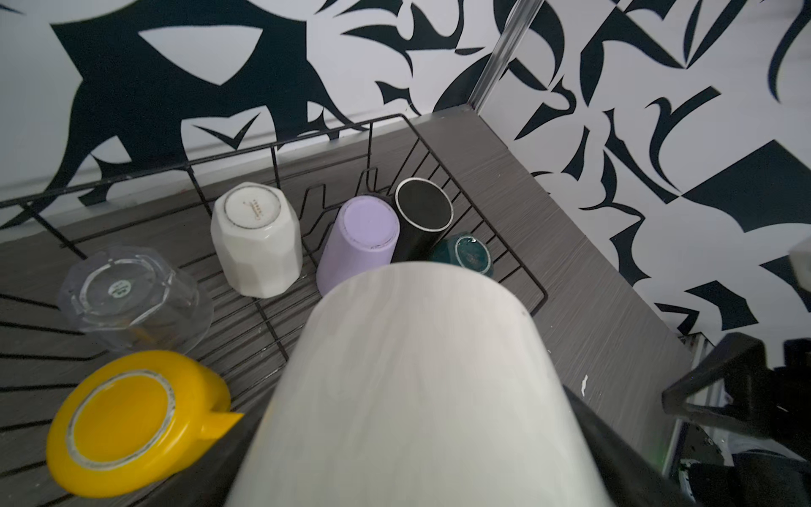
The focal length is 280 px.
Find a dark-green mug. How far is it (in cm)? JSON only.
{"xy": [469, 254], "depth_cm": 32.0}
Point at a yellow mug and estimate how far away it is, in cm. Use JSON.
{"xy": [123, 422], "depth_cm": 17.3}
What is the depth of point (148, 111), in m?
0.320
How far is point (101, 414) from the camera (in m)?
0.171
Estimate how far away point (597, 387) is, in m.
0.469
